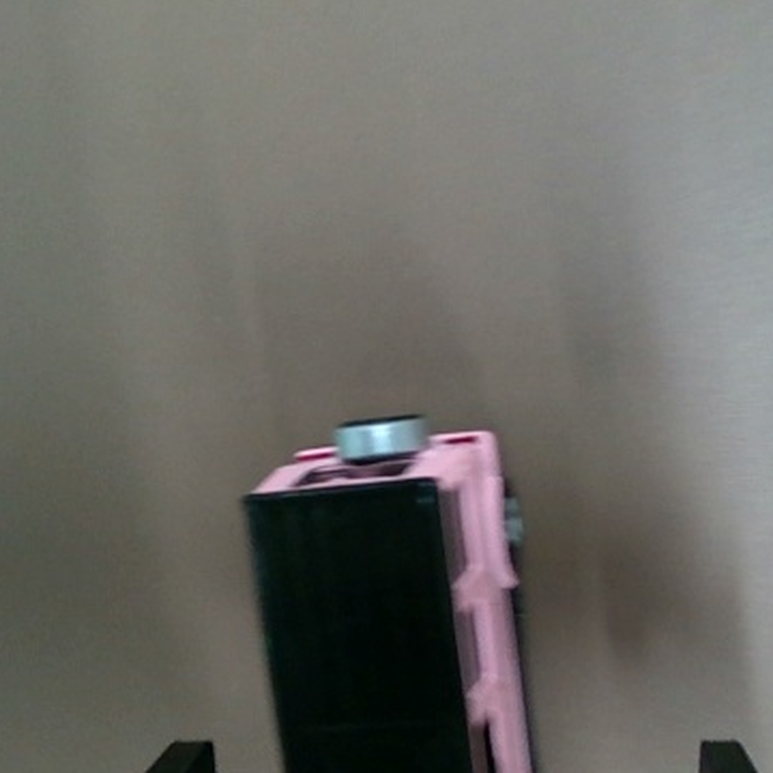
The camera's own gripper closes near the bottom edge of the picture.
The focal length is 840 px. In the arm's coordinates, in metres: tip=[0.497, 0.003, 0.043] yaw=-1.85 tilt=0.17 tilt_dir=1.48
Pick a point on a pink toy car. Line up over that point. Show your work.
Pink toy car: at (387, 531)
Spot straight below the gripper: (460, 755)
Error right in the image ≈ -0.013 m
Error up in the image ≈ 0.045 m
Image right, in the arm's axes = (cos(yaw), sin(yaw)) = (cos(-1.85), sin(-1.85)) = (-0.276, -0.961)
Image up, in the arm's axes = (-sin(yaw), cos(yaw)) = (0.961, -0.276)
Move = error right · image right + error up · image up = -0.013 · (-0.276, -0.961) + 0.045 · (0.961, -0.276) = (0.047, 0.000) m
Goal = tip + move = (0.497, 0.003) + (0.047, 0.000) = (0.544, 0.003) m
Length of the move = √(0.047² + 0.000²) = 0.047 m
Lined up already (within 0.02 m)? 0.047 ≥ 0.02, so no
